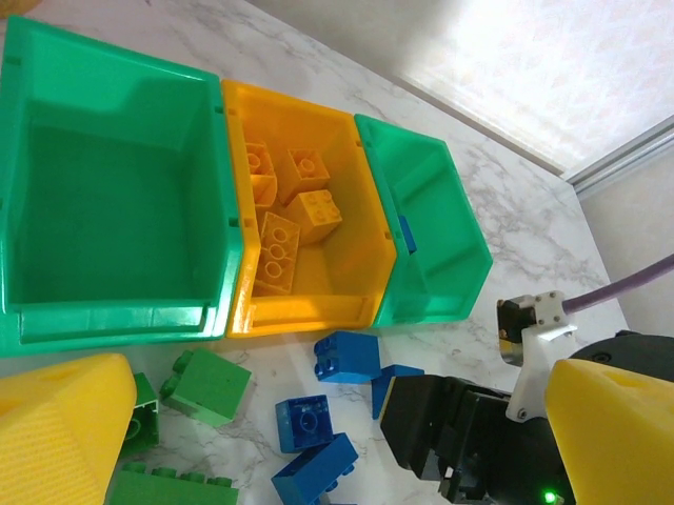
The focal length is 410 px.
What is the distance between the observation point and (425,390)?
25.1cm

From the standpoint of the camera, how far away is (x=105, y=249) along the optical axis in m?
0.273

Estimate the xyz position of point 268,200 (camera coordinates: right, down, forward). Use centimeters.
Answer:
(-5.4, -4.0, 32.8)

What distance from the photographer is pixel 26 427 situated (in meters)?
0.065

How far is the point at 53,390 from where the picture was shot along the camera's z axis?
0.241ft

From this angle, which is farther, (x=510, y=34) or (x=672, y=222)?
(x=672, y=222)

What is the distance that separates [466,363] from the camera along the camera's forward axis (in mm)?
416

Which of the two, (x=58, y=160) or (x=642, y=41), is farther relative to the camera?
(x=642, y=41)

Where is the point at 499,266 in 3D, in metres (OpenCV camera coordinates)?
(0.211, 0.021, 0.530)

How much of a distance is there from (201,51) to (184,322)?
0.299 meters

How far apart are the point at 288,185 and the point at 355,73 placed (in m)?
0.284

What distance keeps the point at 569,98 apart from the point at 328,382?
0.629 m

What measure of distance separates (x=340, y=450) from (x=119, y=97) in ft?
0.917

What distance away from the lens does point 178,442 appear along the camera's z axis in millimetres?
248

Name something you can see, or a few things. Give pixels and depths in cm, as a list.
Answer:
- orange bin (363, 247): 32.5 cm

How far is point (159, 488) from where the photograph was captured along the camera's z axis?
207 mm

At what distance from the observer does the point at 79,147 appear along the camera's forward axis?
293 millimetres

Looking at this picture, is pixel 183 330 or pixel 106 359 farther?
pixel 183 330
